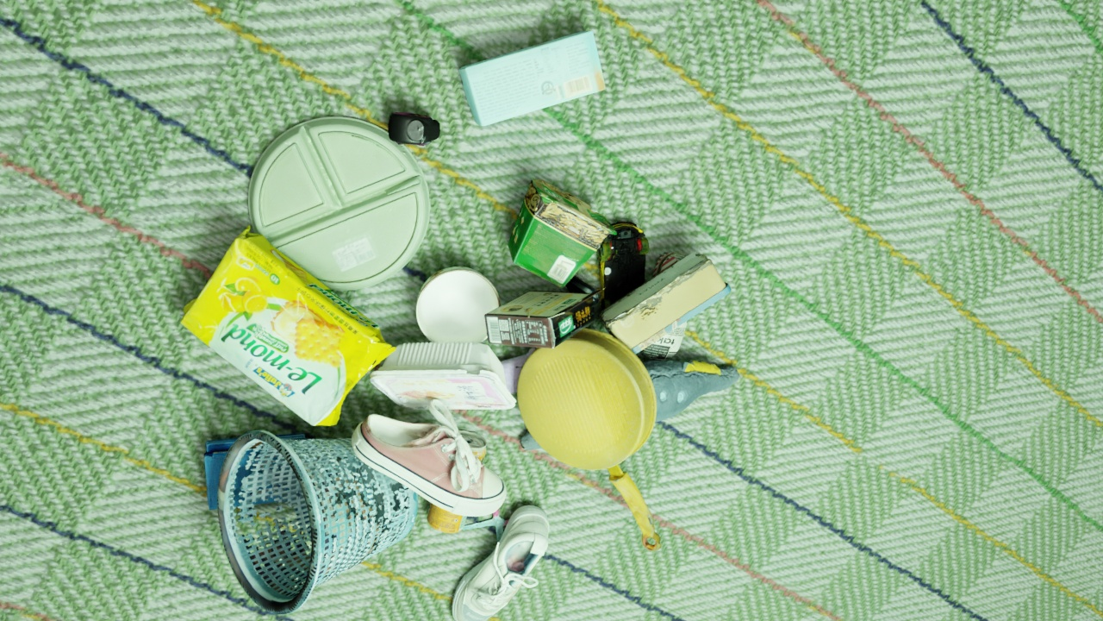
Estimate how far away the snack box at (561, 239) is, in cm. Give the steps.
Edge pixels: (527, 189), (614, 232)
Actual size: about 12.9 cm
Size in pixels = sqrt((614 - 527)^2 + (232 - 189)^2) = 97 px
Focal length: about 790 px
Distance from the camera = focal length * actual size / size in pixels = 790 * 12.9 / 97 = 105.1 cm
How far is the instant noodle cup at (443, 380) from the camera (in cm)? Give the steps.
Edge pixels: (370, 375), (504, 375)
Actual size: about 18.2 cm
Size in pixels = 504 - 370 = 134 px
Distance from the camera = focal length * actual size / size in pixels = 790 * 18.2 / 134 = 107.3 cm
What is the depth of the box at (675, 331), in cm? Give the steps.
Edge pixels: (677, 253), (660, 358)
Actual size: about 15.6 cm
Size in pixels = sqrt((677 - 660)^2 + (358 - 253)^2) = 106 px
Distance from the camera = focal length * actual size / size in pixels = 790 * 15.6 / 106 = 116.3 cm
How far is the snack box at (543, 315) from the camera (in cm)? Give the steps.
Edge pixels: (484, 317), (597, 317)
Actual size: about 14.9 cm
Size in pixels = 597 - 484 = 113 px
Distance from the camera = focal length * actual size / size in pixels = 790 * 14.9 / 113 = 104.2 cm
